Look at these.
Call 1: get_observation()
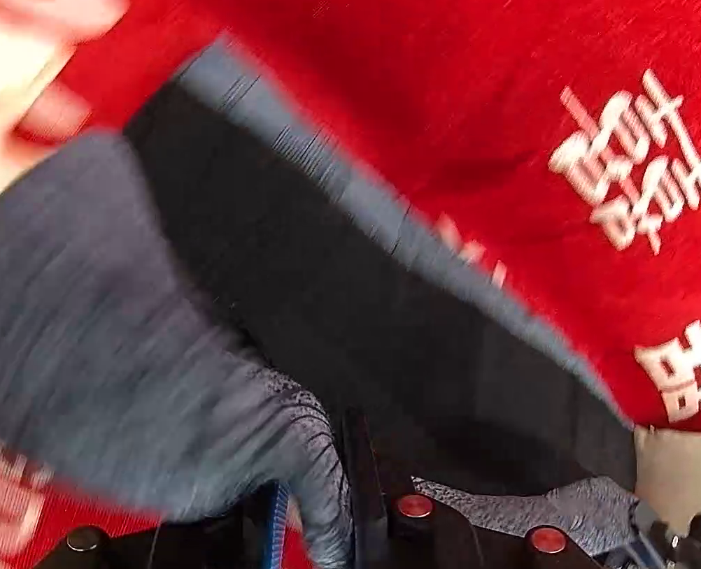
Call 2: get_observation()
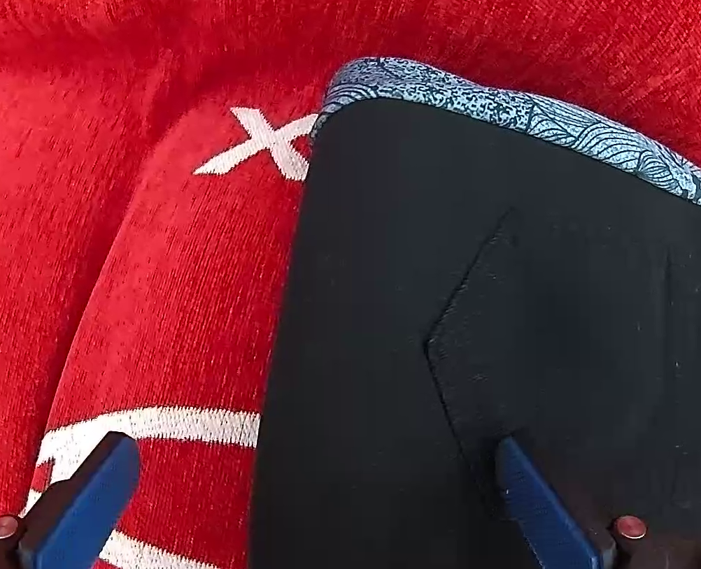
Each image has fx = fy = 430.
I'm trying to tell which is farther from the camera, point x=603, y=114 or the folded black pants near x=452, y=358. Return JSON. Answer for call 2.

{"value": "point x=603, y=114"}

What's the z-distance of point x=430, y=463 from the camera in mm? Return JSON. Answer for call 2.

{"value_mm": 108}

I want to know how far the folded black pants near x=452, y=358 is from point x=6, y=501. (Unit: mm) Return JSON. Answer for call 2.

{"value_mm": 200}

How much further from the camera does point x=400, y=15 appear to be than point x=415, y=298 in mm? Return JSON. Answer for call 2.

{"value_mm": 54}

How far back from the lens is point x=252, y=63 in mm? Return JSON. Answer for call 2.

{"value_mm": 208}

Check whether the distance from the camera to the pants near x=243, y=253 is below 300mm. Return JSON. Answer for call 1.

{"value": true}

